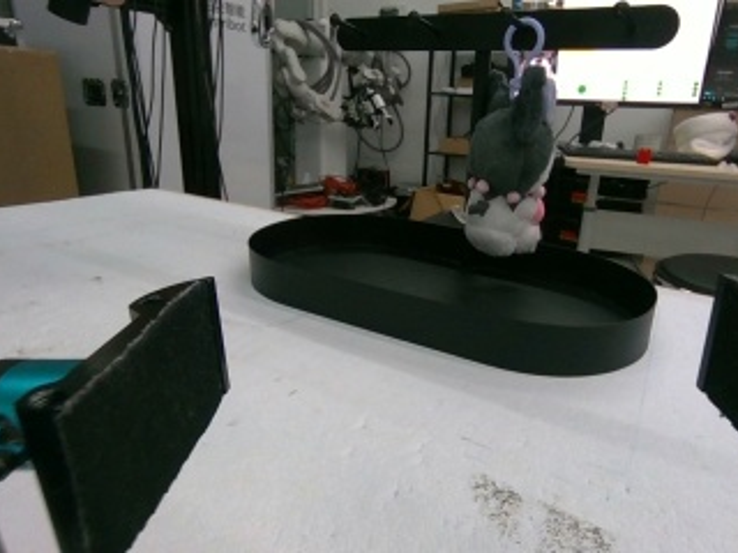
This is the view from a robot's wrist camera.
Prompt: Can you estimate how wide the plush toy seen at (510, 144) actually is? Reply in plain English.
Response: Close to 56 mm.

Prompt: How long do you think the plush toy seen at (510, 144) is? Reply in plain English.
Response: 106 mm, roughly.

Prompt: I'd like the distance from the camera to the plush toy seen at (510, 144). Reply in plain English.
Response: About 329 mm from the camera.

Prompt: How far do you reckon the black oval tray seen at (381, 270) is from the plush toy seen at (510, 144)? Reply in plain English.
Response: It comes to 145 mm.

